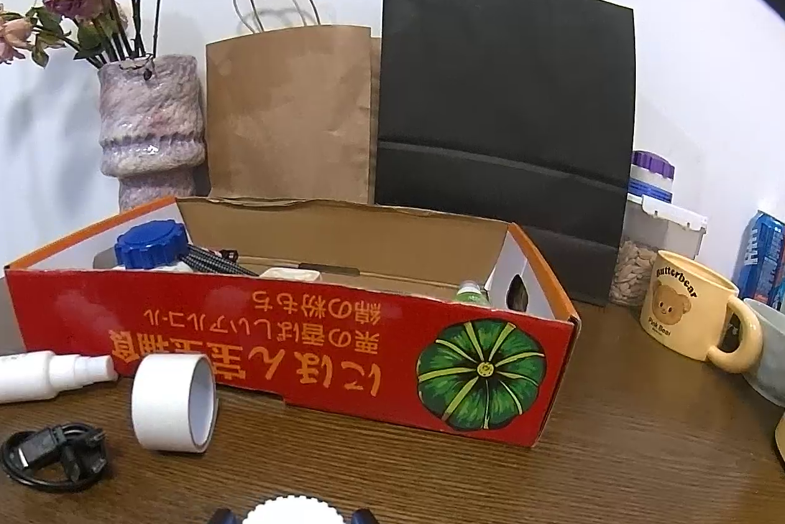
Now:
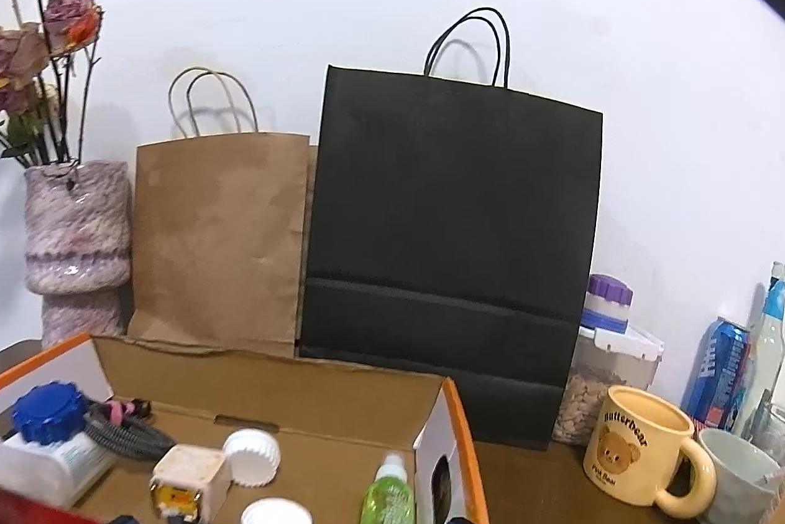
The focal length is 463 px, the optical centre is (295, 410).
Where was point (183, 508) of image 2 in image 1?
hidden
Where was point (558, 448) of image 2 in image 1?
[616, 308]
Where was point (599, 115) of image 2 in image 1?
[630, 10]
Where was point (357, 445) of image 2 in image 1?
[433, 286]
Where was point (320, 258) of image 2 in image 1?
[389, 125]
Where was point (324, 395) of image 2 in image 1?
[401, 239]
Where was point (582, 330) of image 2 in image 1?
[630, 196]
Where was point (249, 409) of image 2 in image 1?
[330, 256]
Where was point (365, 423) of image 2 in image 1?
[440, 265]
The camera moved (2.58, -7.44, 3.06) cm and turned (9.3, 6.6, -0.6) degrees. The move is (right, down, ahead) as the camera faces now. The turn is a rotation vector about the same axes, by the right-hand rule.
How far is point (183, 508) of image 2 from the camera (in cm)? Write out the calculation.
Same point in image 1: hidden, so can't triangulate
Estimated depth ≈ 27.3 cm
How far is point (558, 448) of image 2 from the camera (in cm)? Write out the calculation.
Same point in image 1: (616, 308)
Lens distortion: too large to triangulate
Estimated depth ≈ 41.2 cm
